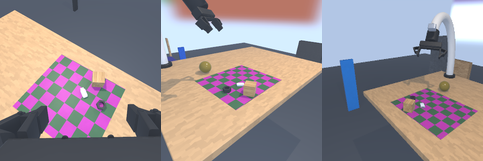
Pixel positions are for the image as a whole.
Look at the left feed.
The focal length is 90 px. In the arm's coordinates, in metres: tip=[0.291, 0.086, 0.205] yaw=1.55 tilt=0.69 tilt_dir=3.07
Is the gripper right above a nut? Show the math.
Nut: at (102, 102)
Going straight down, the gripper lands at: (84, 120)
Offset right in the image ~ 0.068 m
Offset up in the image ~ 0.062 m
Image right, in the arm's axes = (cos(yaw), sin(yaw)) = (cos(1.55), sin(1.55)) = (0.021, 1.000)
Image up, in the arm's axes = (-sin(yaw), cos(yaw)) = (-1.000, 0.021)
Move = offset right * image right + offset up * image up = 0.068 * (0.021, 1.000) + 0.062 * (-1.000, 0.021) = (-0.061, 0.069) m
Target = tip + move = (0.291, 0.086) + (-0.061, 0.069) = (0.230, 0.155) m
Distance to move = sqrt((-0.061)**2 + 0.069**2) = 0.092 m
Lined up (within 0.02 m)? 0.092 >= 0.02, so no
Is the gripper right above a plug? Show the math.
Plug: at (83, 92)
Going straight down, the gripper lands at: (84, 120)
Offset right in the image ~ -0.003 m
Offset up in the image ~ 0.102 m
Image right, in the arm's axes = (cos(yaw), sin(yaw)) = (cos(1.55), sin(1.55)) = (0.021, 1.000)
Image up, in the arm's axes = (-sin(yaw), cos(yaw)) = (-1.000, 0.021)
Move = offset right * image right + offset up * image up = -0.003 * (0.021, 1.000) + 0.102 * (-1.000, 0.021) = (-0.102, -0.001) m
Target = tip + move = (0.291, 0.086) + (-0.102, -0.001) = (0.189, 0.085) m
Distance to move = sqrt((-0.102)**2 + (-0.001)**2) = 0.102 m
Lined up (within 0.02 m)? 0.102 >= 0.02, so no
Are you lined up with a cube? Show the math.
Cube: at (98, 79)
Going straight down, the gripper lands at: (84, 120)
Offset right in the image ~ 0.050 m
Offset up in the image ~ 0.143 m
Image right, in the arm's axes = (cos(yaw), sin(yaw)) = (cos(1.55), sin(1.55)) = (0.021, 1.000)
Image up, in the arm's axes = (-sin(yaw), cos(yaw)) = (-1.000, 0.021)
Move = offset right * image right + offset up * image up = 0.050 * (0.021, 1.000) + 0.143 * (-1.000, 0.021) = (-0.142, 0.053) m
Target = tip + move = (0.291, 0.086) + (-0.142, 0.053) = (0.149, 0.139) m
Distance to move = sqrt((-0.142)**2 + 0.053**2) = 0.152 m
Lined up (within 0.02 m)? 0.152 >= 0.02, so no
